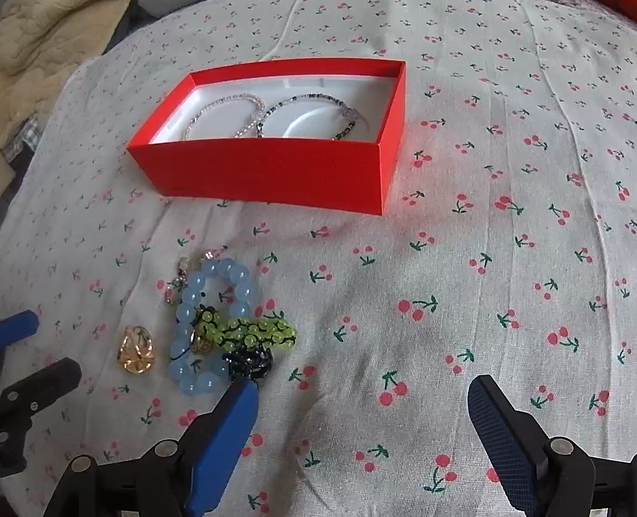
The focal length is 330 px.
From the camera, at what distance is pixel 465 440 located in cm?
11.5

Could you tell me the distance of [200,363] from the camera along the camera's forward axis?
16.5cm

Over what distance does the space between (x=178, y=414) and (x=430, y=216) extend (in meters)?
0.177

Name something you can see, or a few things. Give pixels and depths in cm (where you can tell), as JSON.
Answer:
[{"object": "red box", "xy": [276, 174], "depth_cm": 18.4}, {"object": "light blue bead bracelet", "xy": [184, 329]}, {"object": "black charm", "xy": [249, 361], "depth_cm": 14.9}, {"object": "beige blanket", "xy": [41, 34]}, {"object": "dark beaded bracelet", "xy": [317, 111]}, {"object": "white beaded bracelet", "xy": [222, 111]}]

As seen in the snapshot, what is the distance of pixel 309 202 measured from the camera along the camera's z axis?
0.199 m

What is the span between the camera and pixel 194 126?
22.2cm

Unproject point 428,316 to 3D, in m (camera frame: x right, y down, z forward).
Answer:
(0.052, 0.027, 0.150)

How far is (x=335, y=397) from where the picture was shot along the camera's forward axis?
0.463ft

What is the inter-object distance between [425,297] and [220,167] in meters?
0.141

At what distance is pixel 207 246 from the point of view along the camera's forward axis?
20.9 centimetres

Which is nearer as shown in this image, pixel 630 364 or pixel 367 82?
pixel 630 364

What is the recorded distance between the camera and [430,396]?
0.132 metres

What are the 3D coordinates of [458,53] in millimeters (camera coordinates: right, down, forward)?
(131, -213, 266)

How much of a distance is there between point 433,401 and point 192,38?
514 mm

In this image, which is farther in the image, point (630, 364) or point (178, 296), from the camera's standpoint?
point (178, 296)

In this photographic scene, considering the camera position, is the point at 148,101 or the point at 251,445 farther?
the point at 148,101

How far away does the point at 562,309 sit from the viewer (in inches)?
5.32

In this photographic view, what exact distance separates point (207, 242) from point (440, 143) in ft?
0.560
